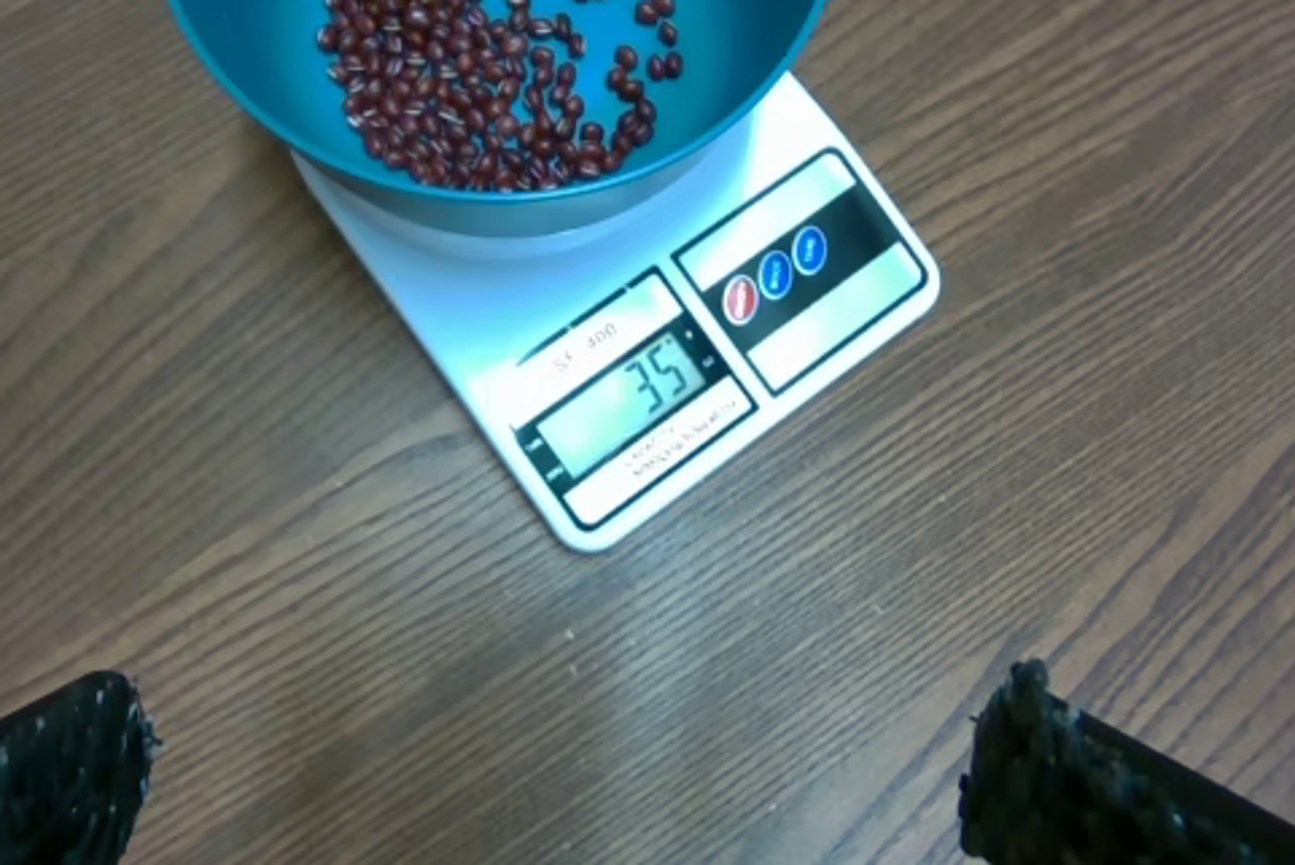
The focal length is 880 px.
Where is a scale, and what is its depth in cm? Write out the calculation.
Location: (634, 340)
Edges: (438, 365), (812, 101)
Span in pixels = √((812 − 438)² + (365 − 101)²) = 458 px
Real span ≈ 15.0 cm
Depth = focal length × real span ÷ span in pixels = 880 × 15.0 ÷ 458 = 28.8 cm
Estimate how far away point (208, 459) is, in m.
0.28
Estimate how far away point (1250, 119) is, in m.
0.32
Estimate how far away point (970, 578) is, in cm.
28.1
